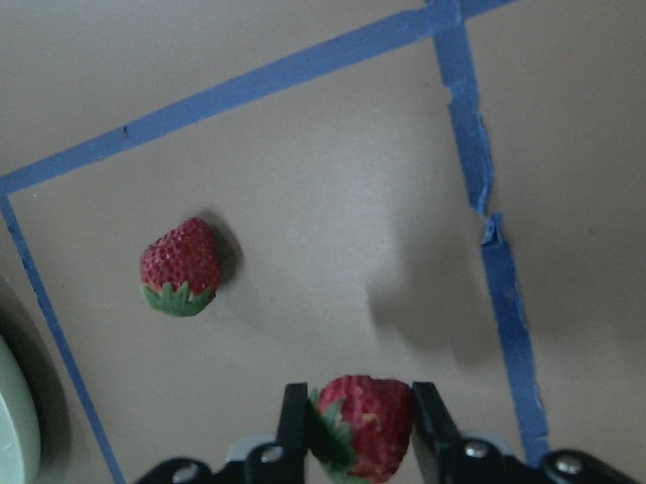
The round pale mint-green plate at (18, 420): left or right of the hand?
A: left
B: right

A: left

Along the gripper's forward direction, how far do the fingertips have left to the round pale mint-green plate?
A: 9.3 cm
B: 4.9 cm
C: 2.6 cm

A: 9.3 cm

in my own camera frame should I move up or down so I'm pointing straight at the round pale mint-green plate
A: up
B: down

B: down

